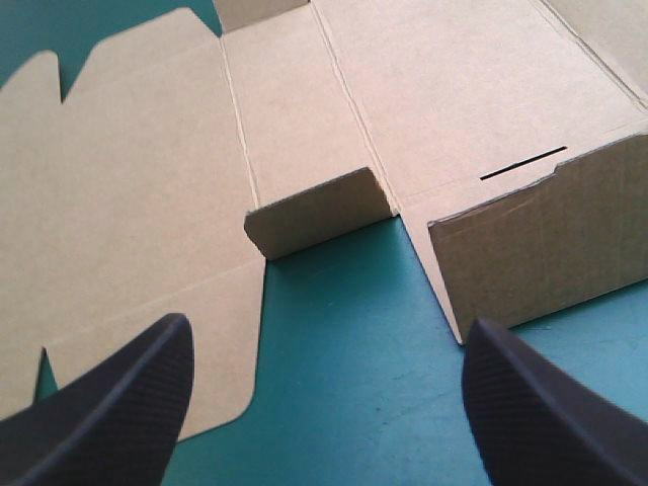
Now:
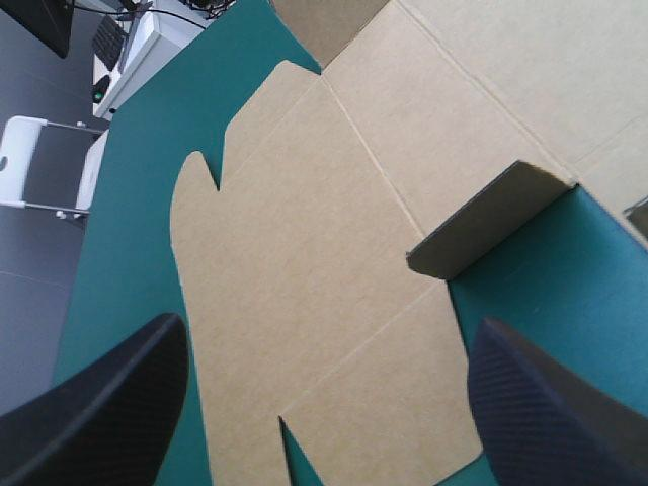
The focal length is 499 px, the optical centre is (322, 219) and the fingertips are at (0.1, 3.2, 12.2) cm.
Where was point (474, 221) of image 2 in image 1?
[313, 208]
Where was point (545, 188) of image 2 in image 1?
[375, 205]
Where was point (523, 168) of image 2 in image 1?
[367, 176]
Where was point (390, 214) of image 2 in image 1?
[238, 188]
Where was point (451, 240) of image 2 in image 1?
[288, 217]
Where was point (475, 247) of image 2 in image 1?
[303, 236]
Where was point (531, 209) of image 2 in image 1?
[358, 219]
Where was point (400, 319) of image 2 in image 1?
[211, 283]
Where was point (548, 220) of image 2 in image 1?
[367, 235]
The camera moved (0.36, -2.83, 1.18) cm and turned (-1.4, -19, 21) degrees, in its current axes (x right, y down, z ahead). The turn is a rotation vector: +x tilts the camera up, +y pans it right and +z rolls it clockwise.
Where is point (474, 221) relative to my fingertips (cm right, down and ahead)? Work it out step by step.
Same point in image 1: (313, 208)
Lens distortion: small
With the camera's turn undone = (313, 208) rotated by (1.4, 19, -21) degrees = (474, 168)
Disparity in y = 168 - 221 = -53 px
Pixels from centre = 168 - 219 = -51 px
Depth = (focal length * move down - pixels from centre * move ahead) / disparity = (499 * (-2.83) - (-51) * 1.18) / (-53) = (-1412.17 - (-60.18)) / (-53) = -1351.99 / (-53) = 25.5 cm
Right of the camera = (x - centre x) * depth / focal length = (474 - 322) * 25.5 / 499 = 7.8 cm
Down from the camera = (y - centre y) * depth / focal length = (221 - 219) * 25.5 / 499 = 0.1 cm
From the fingertips = (right, down, depth) - fingertips = (7.8, 0.1, 25.5) - (0.1, 3.2, 12.2) = (7.7, -3.1, 13.3) cm
Would the fingertips close on that exact spot? no
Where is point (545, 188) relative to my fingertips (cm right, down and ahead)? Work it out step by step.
Same point in image 1: (375, 205)
Lens distortion: small
With the camera's turn undone = (375, 205) rotated by (1.4, 19, -21) degrees = (539, 139)
Disparity in y = 139 - 188 = -49 px
Pixels from centre = 139 - 219 = -80 px
Depth = (focal length * move down - pixels from centre * move ahead) / disparity = (499 * (-2.83) - (-80) * 1.18) / (-49) = (-1412.17 - (-94.4)) / (-49) = -1317.77 / (-49) = 26.9 cm
Right of the camera = (x - centre x) * depth / focal length = (545 - 322) * 26.9 / 499 = 12.0 cm
Down from the camera = (y - centre y) * depth / focal length = (188 - 219) * 26.9 / 499 = -1.7 cm
From the fingertips = (right, down, depth) - fingertips = (12.0, -1.7, 26.9) - (0.1, 3.2, 12.2) = (11.9, -4.9, 14.7) cm
Would the fingertips close on that exact spot? no
